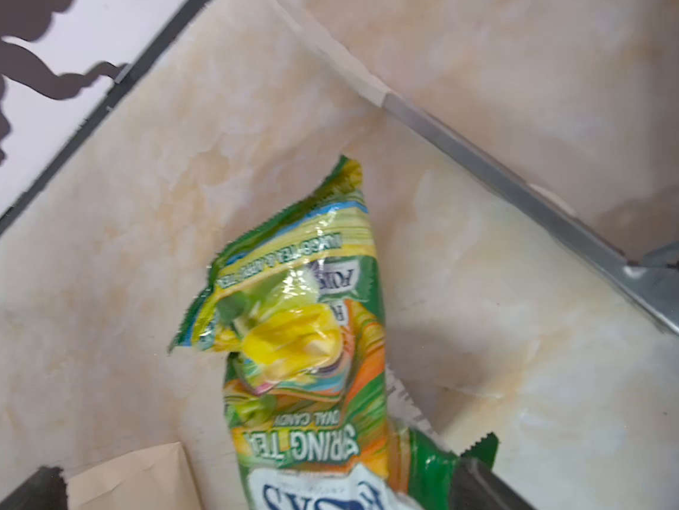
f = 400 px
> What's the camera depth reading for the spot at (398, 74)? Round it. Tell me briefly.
Close to 21 cm.
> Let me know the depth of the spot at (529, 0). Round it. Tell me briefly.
Approximately 19 cm.
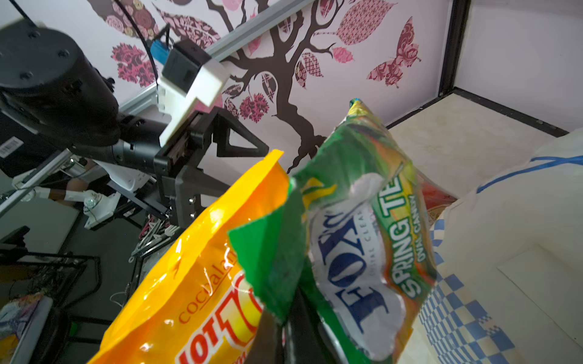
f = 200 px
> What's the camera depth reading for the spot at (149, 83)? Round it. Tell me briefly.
Close to 48 cm.
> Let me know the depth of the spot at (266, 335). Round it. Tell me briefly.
Approximately 6 cm.
